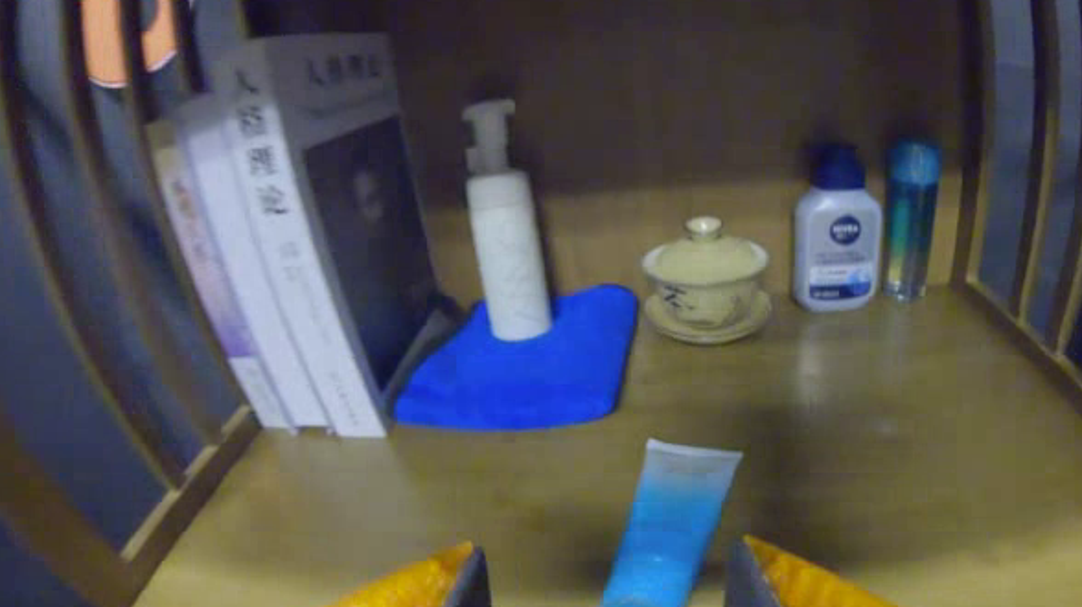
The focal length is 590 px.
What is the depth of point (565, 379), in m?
0.334
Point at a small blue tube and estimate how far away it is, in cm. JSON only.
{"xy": [656, 547], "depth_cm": 19.6}
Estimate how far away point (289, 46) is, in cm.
23.8
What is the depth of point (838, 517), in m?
0.231
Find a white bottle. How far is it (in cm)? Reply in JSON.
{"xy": [836, 216], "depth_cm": 36.6}
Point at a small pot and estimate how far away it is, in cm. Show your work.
Location: (705, 308)
Endpoints: (652, 281), (761, 276)
Size in pixels = sqrt((761 - 652)^2 + (281 - 276)^2) = 109 px
Actual size: about 6.8 cm
Depth = focal length * actual size / size in pixels = 590 * 6.8 / 109 = 36.8 cm
